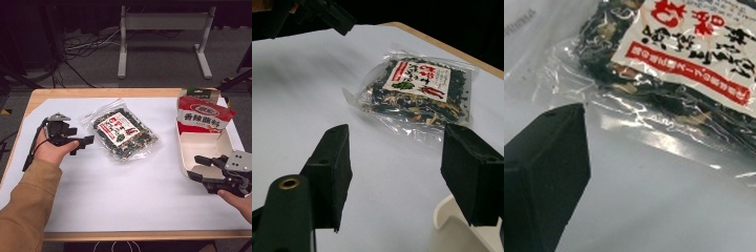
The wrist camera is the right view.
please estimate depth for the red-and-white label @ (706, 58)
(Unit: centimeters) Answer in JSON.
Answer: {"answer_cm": 20.6}
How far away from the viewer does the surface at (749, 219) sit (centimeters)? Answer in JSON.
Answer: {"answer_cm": 17.6}
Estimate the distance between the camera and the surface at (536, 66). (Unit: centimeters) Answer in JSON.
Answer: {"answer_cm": 20.5}
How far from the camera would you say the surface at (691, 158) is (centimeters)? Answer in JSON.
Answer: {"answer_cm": 19.4}
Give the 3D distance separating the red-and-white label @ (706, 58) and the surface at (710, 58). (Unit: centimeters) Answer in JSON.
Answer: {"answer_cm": 0.3}
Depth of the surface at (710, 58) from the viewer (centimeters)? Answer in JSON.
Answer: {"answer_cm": 20.6}
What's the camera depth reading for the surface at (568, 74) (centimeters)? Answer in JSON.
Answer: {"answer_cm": 19.8}
